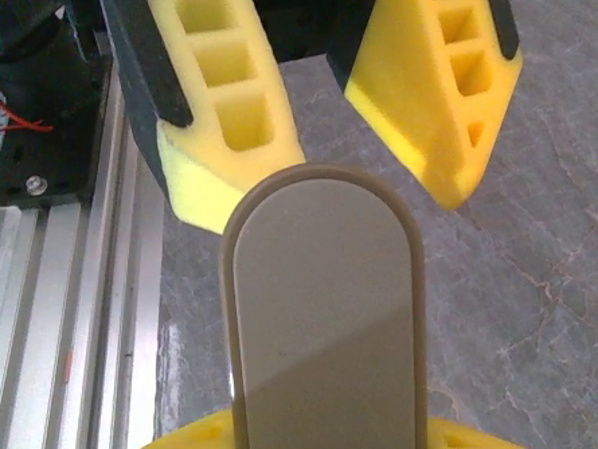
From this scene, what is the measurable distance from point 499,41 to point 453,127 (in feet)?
0.085

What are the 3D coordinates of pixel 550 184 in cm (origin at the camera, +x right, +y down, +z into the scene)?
(17.5, -2.8, 35.1)

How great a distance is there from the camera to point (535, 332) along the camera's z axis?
0.973 feet

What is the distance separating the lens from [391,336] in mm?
69

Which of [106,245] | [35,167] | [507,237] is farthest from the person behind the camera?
[35,167]

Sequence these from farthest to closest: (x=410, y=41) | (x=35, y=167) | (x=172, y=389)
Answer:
(x=35, y=167), (x=172, y=389), (x=410, y=41)

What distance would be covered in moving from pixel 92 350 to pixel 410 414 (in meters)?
0.294

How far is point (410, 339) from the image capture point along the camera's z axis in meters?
0.069

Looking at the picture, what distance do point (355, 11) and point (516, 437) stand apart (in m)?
0.234

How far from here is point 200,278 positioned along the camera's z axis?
343 millimetres

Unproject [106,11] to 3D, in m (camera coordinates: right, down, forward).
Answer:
(-0.037, -0.041, 0.107)

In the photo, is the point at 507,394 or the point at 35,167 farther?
the point at 35,167

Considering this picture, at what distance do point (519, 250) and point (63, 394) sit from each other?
0.949ft

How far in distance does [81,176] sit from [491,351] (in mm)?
300

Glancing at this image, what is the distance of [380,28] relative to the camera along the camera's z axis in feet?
0.457

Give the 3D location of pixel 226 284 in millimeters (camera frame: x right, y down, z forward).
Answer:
(-9, 8, 71)

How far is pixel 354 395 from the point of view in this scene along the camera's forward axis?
7.1 centimetres

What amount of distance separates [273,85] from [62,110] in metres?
0.350

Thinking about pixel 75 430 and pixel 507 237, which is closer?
pixel 75 430

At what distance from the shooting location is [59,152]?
40.1 cm

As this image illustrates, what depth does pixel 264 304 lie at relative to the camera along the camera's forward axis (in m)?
0.070

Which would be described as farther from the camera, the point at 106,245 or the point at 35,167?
the point at 35,167

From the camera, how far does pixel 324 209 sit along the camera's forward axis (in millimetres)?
68
